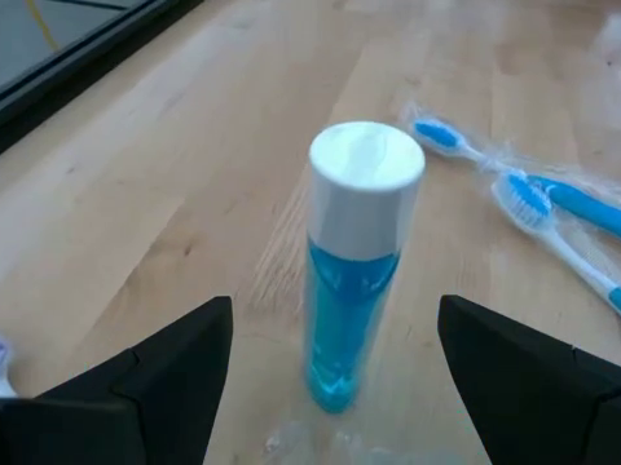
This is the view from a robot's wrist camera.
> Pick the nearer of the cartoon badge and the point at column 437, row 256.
I'd need a view that shows the cartoon badge, and this one doesn't.
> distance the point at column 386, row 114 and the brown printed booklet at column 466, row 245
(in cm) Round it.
This photo doesn't show any brown printed booklet.
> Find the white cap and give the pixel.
column 364, row 194
